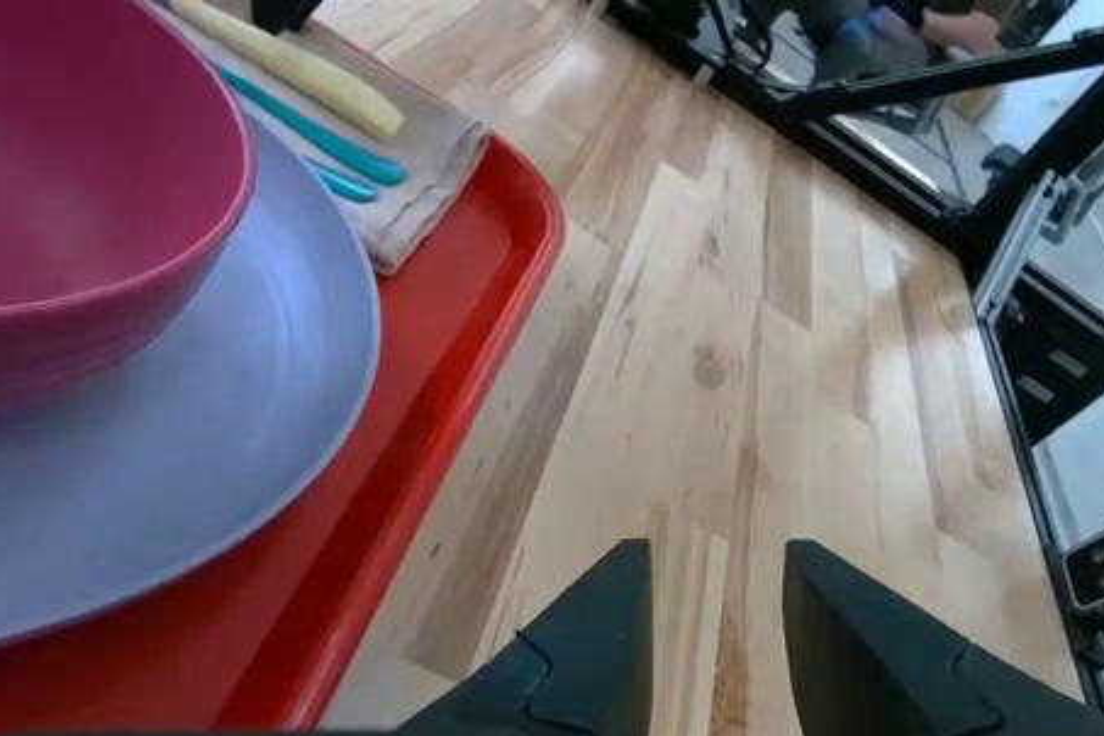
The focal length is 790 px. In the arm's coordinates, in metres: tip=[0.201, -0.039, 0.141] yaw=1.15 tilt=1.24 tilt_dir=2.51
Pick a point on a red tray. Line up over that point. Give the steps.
Red tray: pixel (220, 656)
Spot straight below the gripper: below the image
Error right in the image: about -0.059 m
Error up in the image: about 0.049 m
Image right, in the arm's axes = (cos(yaw), sin(yaw)) = (cos(1.15), sin(1.15)) = (0.408, 0.913)
Image up, in the arm's axes = (-sin(yaw), cos(yaw)) = (-0.913, 0.408)
Move = error right * image right + error up * image up = -0.059 * (0.408, 0.913) + 0.049 * (-0.913, 0.408) = (-0.069, -0.034) m
Target = tip + move = (0.201, -0.039) + (-0.069, -0.034) = (0.132, -0.073) m
Distance to move = sqrt((-0.069)^2 + (-0.034)^2) = 0.077 m
Already lined up (within 0.02 m)? 0.077 >= 0.02, so no
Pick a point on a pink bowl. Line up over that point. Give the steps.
Pink bowl: pixel (62, 174)
Spot straight below the gripper: below the image
Error right in the image: about -0.157 m
Error up in the image: about 0.161 m
Image right, in the arm's axes = (cos(yaw), sin(yaw)) = (cos(1.15), sin(1.15)) = (0.408, 0.913)
Image up, in the arm's axes = (-sin(yaw), cos(yaw)) = (-0.913, 0.408)
Move = error right * image right + error up * image up = -0.157 * (0.408, 0.913) + 0.161 * (-0.913, 0.408) = (-0.211, -0.078) m
Target = tip + move = (0.201, -0.039) + (-0.211, -0.078) = (-0.010, -0.117) m
Distance to move = sqrt((-0.211)^2 + (-0.078)^2) = 0.225 m
Already lined up (within 0.02 m)? 0.225 >= 0.02, so no
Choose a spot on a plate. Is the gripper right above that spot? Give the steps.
Plate: pixel (47, 510)
Spot straight below the gripper: below the image
Error right in the image: about -0.114 m
Error up in the image: about 0.073 m
Image right, in the arm's axes = (cos(yaw), sin(yaw)) = (cos(1.15), sin(1.15)) = (0.408, 0.913)
Image up, in the arm's axes = (-sin(yaw), cos(yaw)) = (-0.913, 0.408)
Move = error right * image right + error up * image up = -0.114 * (0.408, 0.913) + 0.073 * (-0.913, 0.408) = (-0.113, -0.074) m
Target = tip + move = (0.201, -0.039) + (-0.113, -0.074) = (0.088, -0.113) m
Distance to move = sqrt((-0.113)^2 + (-0.074)^2) = 0.135 m
Lined up (within 0.02 m)? 0.135 >= 0.02, so no
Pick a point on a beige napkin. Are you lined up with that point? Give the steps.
Beige napkin: pixel (437, 145)
Spot straight below the gripper: below the image
Error right in the image: about -0.068 m
Error up in the image: about 0.314 m
Image right, in the arm's axes = (cos(yaw), sin(yaw)) = (cos(1.15), sin(1.15)) = (0.408, 0.913)
Image up, in the arm's axes = (-sin(yaw), cos(yaw)) = (-0.913, 0.408)
Move = error right * image right + error up * image up = -0.068 * (0.408, 0.913) + 0.314 * (-0.913, 0.408) = (-0.314, 0.066) m
Target = tip + move = (0.201, -0.039) + (-0.314, 0.066) = (-0.113, 0.027) m
Distance to move = sqrt((-0.314)^2 + 0.066^2) = 0.321 m
Lined up (within 0.02 m)? 0.321 >= 0.02, so no
